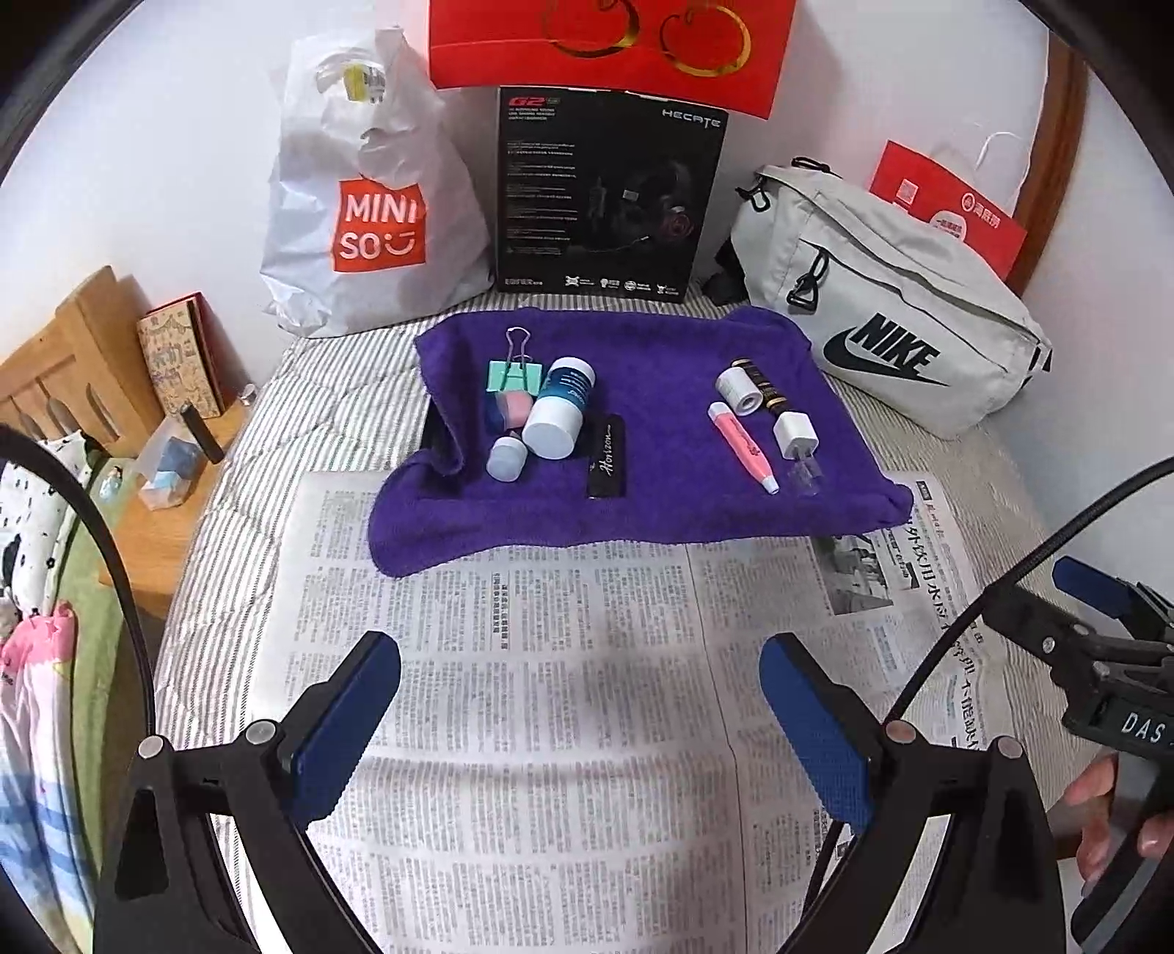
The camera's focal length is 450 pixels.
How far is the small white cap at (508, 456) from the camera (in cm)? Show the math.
Actual size ≈ 3.1 cm
Edges: (498, 480), (516, 437)
Apparent size = √((516 − 498)² + (480 − 437)²) = 47 px
Distance from the camera = focal length × actual size ÷ apparent size = 450 × 3.1 ÷ 47 = 29.7 cm
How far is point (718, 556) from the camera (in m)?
0.285
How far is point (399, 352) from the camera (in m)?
0.385
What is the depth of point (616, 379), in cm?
37.0
